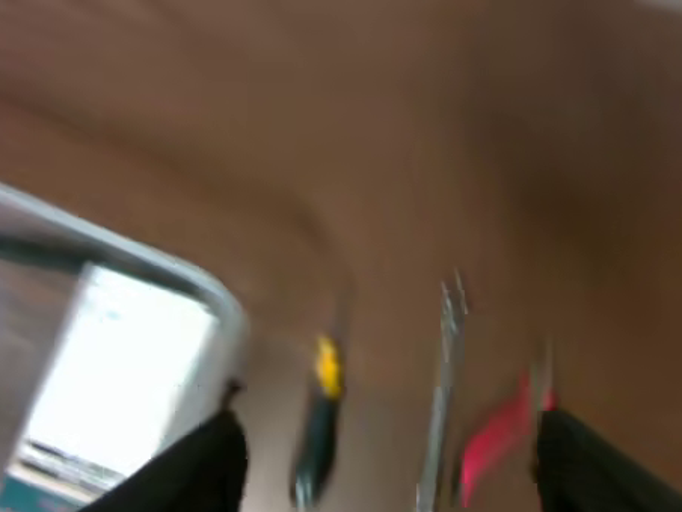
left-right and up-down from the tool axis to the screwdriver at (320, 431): left 1.8 inches; down 6.1 inches
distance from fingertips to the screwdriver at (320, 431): 9.3 inches
